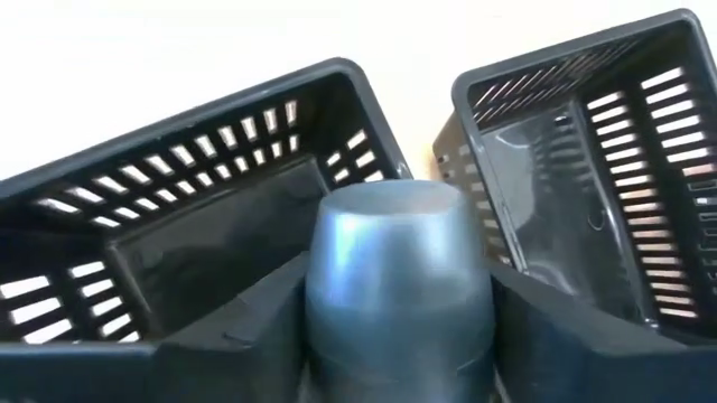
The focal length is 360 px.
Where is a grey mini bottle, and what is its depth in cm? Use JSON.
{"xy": [398, 269], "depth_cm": 7.3}
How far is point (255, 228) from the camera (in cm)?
18.5
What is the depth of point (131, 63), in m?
0.179
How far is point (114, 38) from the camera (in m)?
0.177
